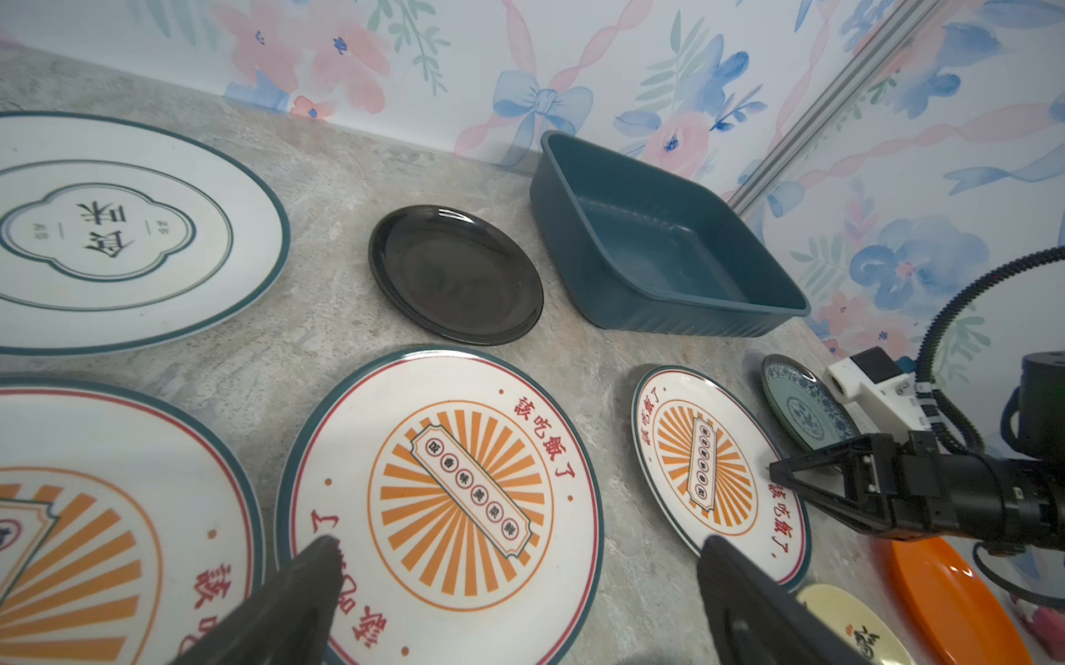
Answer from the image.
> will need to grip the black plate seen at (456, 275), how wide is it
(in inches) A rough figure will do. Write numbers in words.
Six inches
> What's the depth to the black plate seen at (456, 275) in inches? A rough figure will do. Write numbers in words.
Thirteen inches
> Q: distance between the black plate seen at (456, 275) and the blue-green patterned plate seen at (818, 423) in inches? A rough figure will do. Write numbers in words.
Eighteen inches
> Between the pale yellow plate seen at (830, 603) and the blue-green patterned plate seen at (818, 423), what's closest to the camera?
The pale yellow plate
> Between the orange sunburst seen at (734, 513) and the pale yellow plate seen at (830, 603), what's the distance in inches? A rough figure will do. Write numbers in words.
Four inches
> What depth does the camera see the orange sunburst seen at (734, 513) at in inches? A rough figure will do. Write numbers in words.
Twelve inches
